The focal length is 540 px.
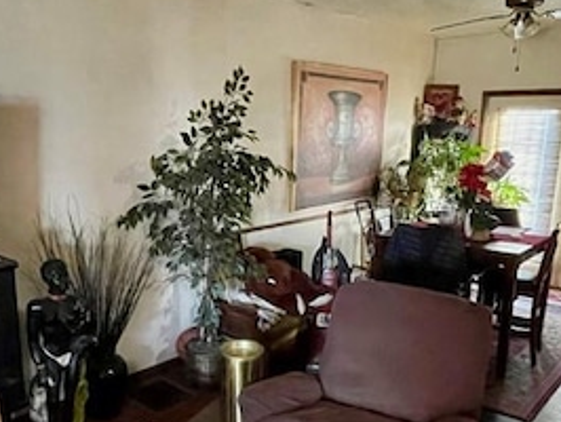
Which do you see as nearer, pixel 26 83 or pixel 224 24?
pixel 26 83

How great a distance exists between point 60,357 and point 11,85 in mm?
1309

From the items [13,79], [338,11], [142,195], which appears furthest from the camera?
[338,11]

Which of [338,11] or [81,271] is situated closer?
[81,271]

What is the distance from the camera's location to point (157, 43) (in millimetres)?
3217

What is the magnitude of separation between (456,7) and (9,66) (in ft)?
10.8

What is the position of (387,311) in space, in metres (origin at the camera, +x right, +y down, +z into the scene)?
(0.43, 0.42, 2.24)

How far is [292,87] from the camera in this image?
4261 millimetres

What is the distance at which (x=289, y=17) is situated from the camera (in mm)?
4160

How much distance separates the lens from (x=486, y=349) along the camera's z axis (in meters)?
2.09

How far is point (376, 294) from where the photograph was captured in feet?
7.51

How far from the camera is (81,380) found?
247cm

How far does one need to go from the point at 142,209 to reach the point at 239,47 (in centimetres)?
142

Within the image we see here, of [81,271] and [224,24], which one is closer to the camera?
[81,271]

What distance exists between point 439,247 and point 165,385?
6.21 ft

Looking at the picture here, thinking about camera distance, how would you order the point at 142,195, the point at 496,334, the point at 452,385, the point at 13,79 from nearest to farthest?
the point at 452,385, the point at 13,79, the point at 142,195, the point at 496,334

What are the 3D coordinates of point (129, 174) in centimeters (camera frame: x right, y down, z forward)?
(-89, -20, 317)

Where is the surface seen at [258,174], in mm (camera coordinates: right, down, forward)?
(-141, -198, 3184)

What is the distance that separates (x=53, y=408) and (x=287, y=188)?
254 centimetres

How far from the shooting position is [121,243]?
125 inches

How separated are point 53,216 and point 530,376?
303cm

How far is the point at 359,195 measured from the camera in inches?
205

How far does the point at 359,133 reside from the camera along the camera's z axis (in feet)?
16.5
